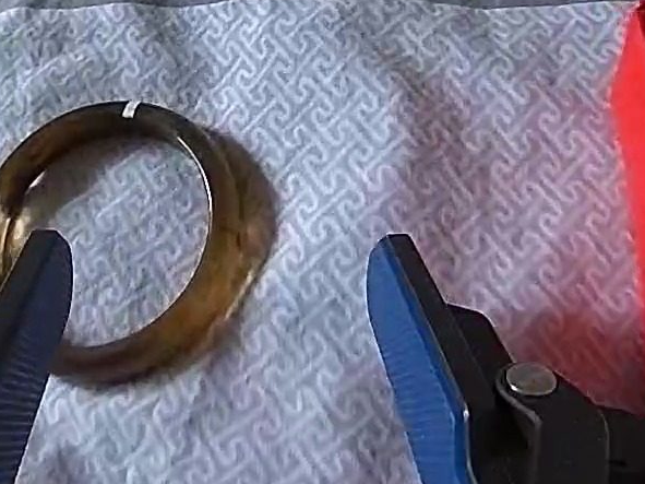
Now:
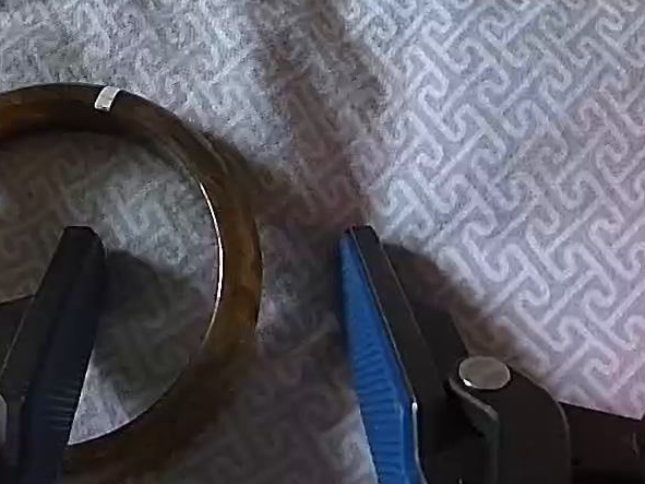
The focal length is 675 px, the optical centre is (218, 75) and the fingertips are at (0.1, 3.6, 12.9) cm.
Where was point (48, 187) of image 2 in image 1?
[103, 172]
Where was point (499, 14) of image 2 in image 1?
[418, 18]
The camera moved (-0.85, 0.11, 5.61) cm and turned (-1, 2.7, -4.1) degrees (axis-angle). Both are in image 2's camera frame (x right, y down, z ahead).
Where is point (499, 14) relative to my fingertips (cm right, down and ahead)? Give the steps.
Match in image 1: (418, 18)
Lens distortion: too large to triangulate
Depth by eye ~ 11.8 cm
Right of the camera ~ 5.2 cm
Down from the camera ~ -1.1 cm
Offset = (right, down, depth) - fingertips = (5.2, -1.1, 11.8) - (0.1, 3.6, 12.9) = (5.1, -4.7, -1.1) cm
Between the fingers? no
